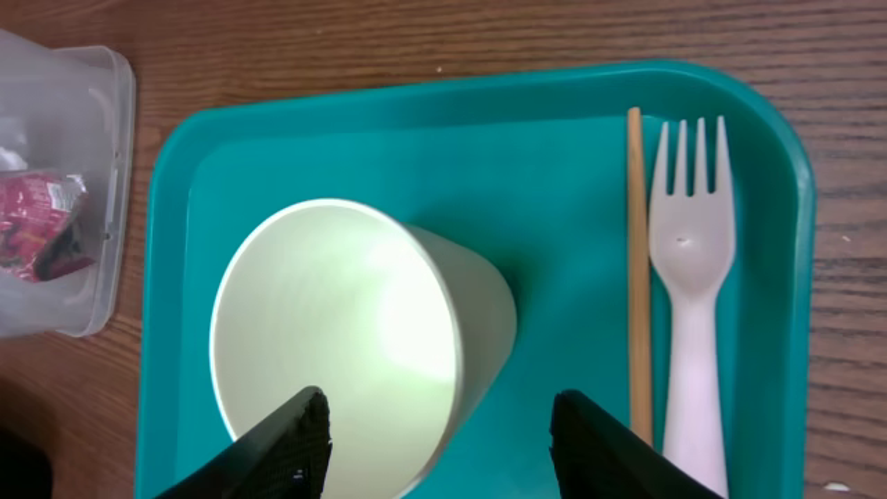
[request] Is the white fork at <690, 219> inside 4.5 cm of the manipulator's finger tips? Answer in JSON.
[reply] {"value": false}
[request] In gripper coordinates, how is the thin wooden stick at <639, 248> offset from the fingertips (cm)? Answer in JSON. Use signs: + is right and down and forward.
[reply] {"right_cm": 6.9, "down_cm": -0.6, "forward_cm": 7.0}
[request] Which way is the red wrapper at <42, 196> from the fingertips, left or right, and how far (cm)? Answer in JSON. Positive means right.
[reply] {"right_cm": -22.6}
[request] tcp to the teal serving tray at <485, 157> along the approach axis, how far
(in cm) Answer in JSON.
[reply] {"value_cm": 11.1}
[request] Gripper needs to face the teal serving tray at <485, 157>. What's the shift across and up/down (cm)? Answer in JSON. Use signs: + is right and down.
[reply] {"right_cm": 1.8, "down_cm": -2.8}
